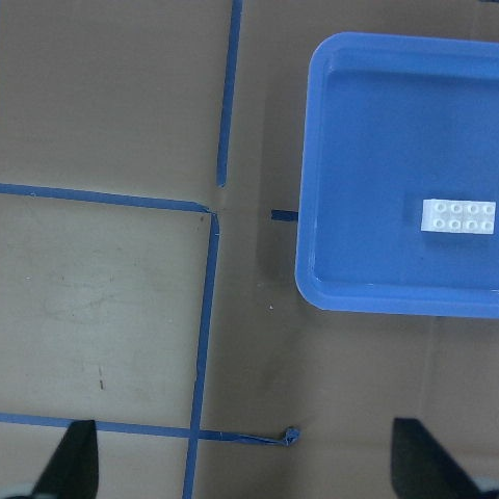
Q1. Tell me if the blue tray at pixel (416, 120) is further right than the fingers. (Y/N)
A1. Y

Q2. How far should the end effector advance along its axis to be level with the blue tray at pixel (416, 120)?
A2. 13.9 in

